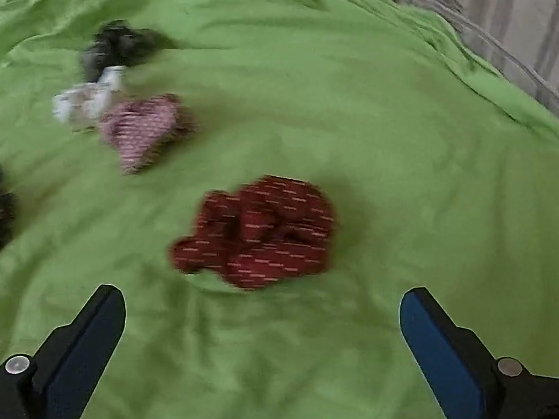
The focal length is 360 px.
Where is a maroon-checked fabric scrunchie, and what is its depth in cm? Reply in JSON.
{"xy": [260, 234], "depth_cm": 19.9}
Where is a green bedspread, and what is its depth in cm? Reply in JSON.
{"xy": [280, 415], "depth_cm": 14.5}
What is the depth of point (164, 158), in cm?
29.3
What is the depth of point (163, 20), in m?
0.467
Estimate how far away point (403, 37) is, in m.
0.389
